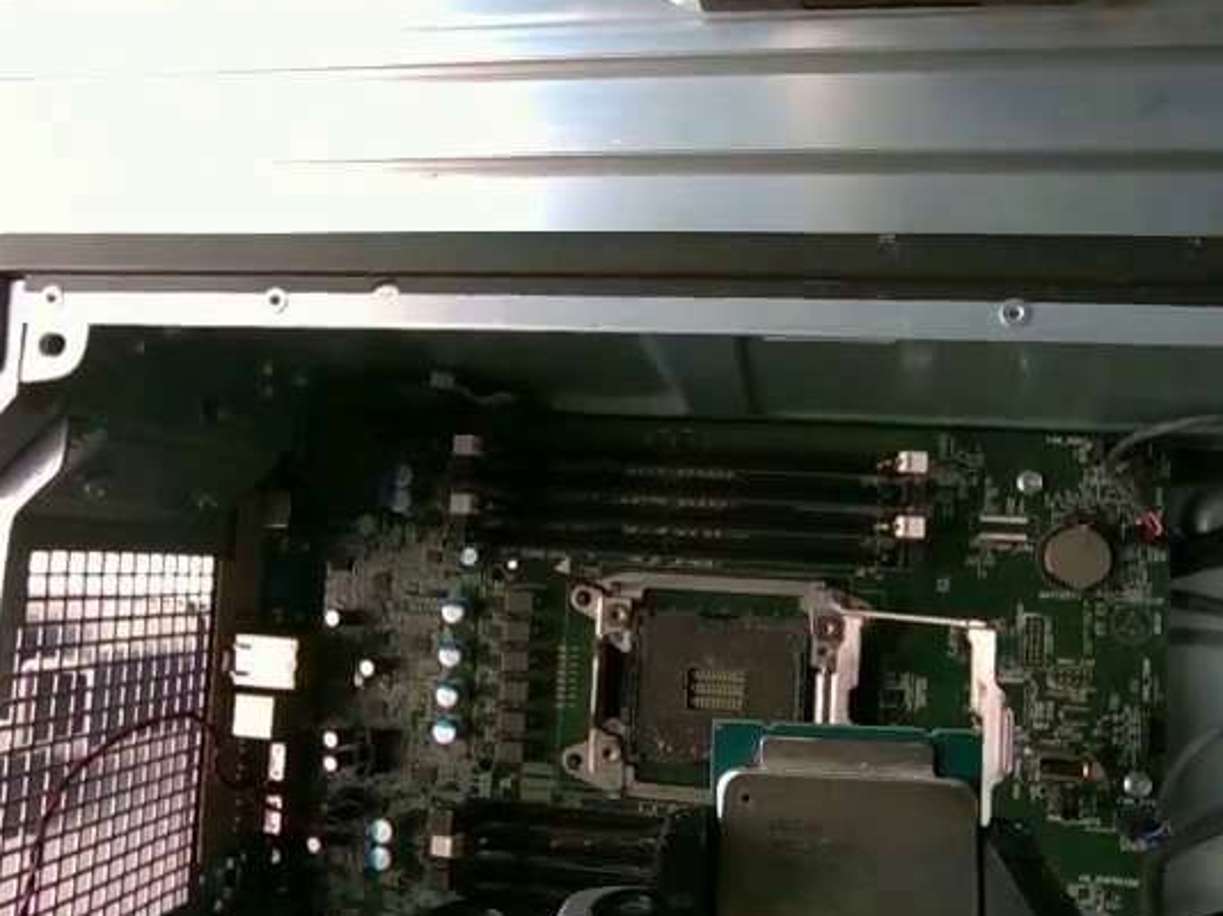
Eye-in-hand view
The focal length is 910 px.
Input: If the camera were level and pointing due south, would the cpu be toward the east or west?
Output: west
Input: Scanning the image like a line of Arabic text, which would you come to first, the cpu or the coin battery at pixel (1072, 553)?
Output: the coin battery
Input: In pixel coordinates with the origin at the top-left and y increasing downward, which has the larger y value: the cpu or the coin battery at pixel (1072, 553)?
Output: the cpu
